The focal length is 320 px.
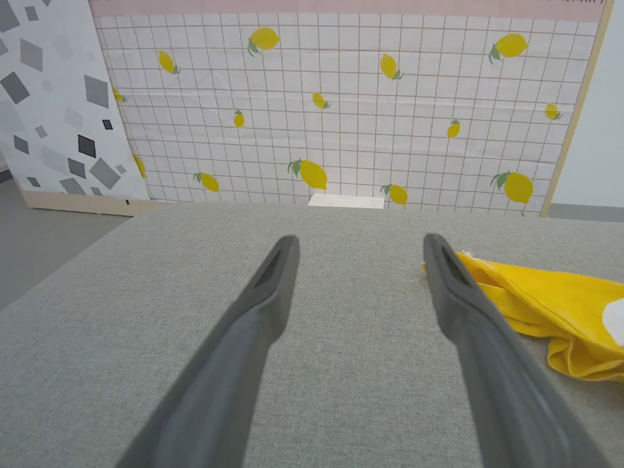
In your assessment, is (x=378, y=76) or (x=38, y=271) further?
(x=38, y=271)

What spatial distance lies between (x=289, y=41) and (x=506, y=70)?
1.738 ft

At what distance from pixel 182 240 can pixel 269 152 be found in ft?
2.00

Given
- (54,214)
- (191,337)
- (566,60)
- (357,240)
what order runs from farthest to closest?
(54,214), (566,60), (357,240), (191,337)

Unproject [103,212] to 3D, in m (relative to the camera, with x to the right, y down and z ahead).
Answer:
(-0.746, -0.078, 1.210)

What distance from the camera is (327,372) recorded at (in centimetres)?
21.5

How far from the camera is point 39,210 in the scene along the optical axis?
1274 millimetres

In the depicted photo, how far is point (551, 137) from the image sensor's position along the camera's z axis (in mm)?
730

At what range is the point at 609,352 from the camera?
173mm

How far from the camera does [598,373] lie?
17.8 cm

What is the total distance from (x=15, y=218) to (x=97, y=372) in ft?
4.52

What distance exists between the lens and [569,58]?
0.64 metres

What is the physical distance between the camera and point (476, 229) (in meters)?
0.36

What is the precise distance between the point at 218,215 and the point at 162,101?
674 millimetres

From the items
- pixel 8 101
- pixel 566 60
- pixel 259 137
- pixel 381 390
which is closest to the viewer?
pixel 381 390

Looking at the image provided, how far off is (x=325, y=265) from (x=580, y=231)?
31.7 cm

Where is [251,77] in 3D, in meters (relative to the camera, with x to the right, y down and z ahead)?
(-0.159, -0.412, 0.838)

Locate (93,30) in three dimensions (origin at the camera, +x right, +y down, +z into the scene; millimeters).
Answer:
(-578, -539, 858)

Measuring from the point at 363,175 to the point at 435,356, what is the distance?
0.74 m

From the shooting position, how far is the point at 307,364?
22.1 centimetres

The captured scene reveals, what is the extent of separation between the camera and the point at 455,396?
0.627ft

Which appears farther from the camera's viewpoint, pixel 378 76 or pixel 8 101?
pixel 8 101
